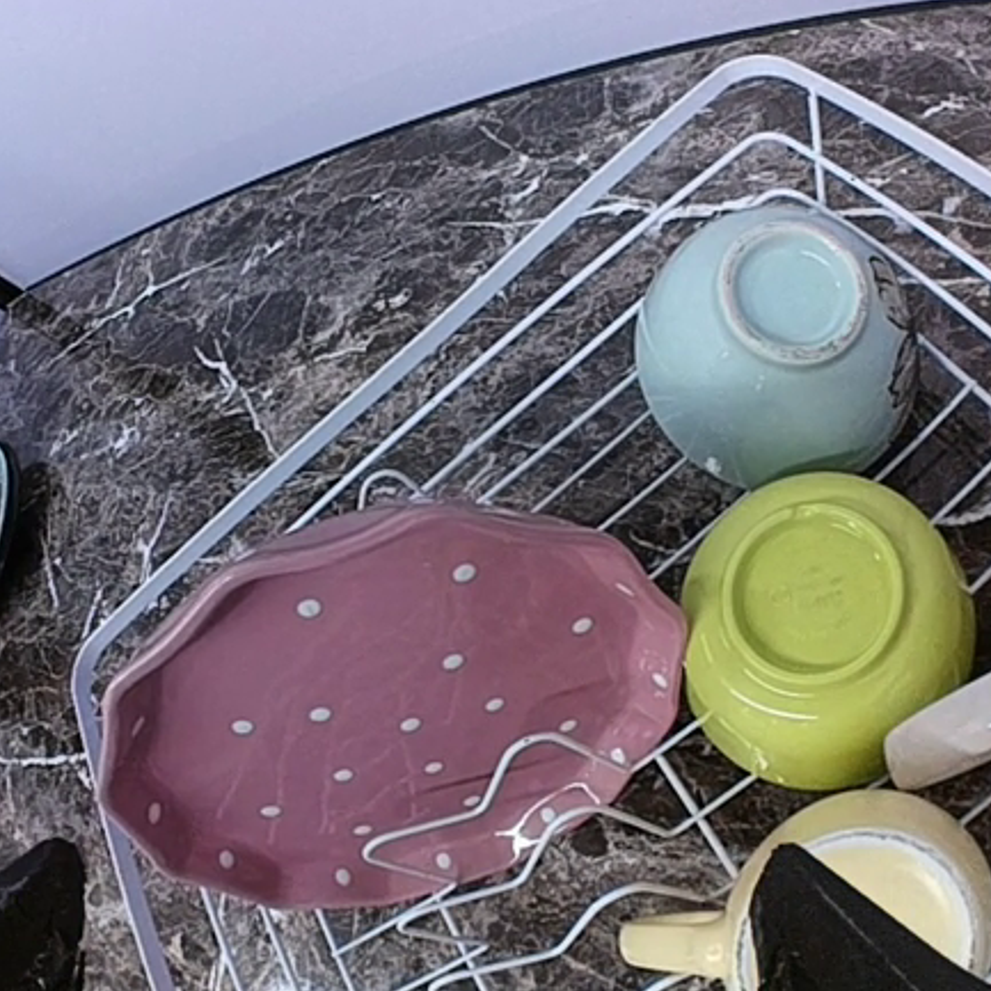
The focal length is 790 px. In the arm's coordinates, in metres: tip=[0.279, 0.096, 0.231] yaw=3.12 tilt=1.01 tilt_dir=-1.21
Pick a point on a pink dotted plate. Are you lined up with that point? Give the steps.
Pink dotted plate: pixel (335, 696)
Going straight down, the gripper lands at: (724, 857)
Offset right in the image ≈ -0.090 m
Offset up in the image ≈ 0.056 m
Image right, in the arm's axes = (cos(yaw), sin(yaw)) = (cos(3.12), sin(3.12)) = (-1.000, 0.022)
Image up, in the arm's axes = (-sin(yaw), cos(yaw)) = (-0.022, -1.000)
Move = offset right × image right + offset up × image up = -0.090 × (-1.000, 0.022) + 0.056 × (-0.022, -1.000) = (0.089, -0.058) m
Goal = tip + move = (0.279, 0.096) + (0.089, -0.058) = (0.368, 0.038) m
Distance to move = √(0.089² + (-0.058)²) = 0.106 m
Lined up (within 0.02 m)? 0.106 ≥ 0.02, so no
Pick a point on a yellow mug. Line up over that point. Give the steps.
Yellow mug: pixel (889, 843)
Going straight down, the gripper lands at: (724, 857)
Offset right in the image ≈ 0.060 m
Offset up in the image ≈ 0.000 m
Image right, in the arm's axes = (cos(yaw), sin(yaw)) = (cos(3.12), sin(3.12)) = (-1.000, 0.022)
Image up, in the arm's axes = (-sin(yaw), cos(yaw)) = (-0.022, -1.000)
Move = offset right × image right + offset up × image up = 0.060 × (-1.000, 0.022) + 0.000 × (-0.022, -1.000) = (-0.060, 0.001) m
Goal = tip + move = (0.279, 0.096) + (-0.060, 0.001) = (0.219, 0.097) m
Distance to move = √((-0.060)² + 0.001²) = 0.060 m
Lined up before moving (within 0.02 m)? 0.060 ≥ 0.02, so no
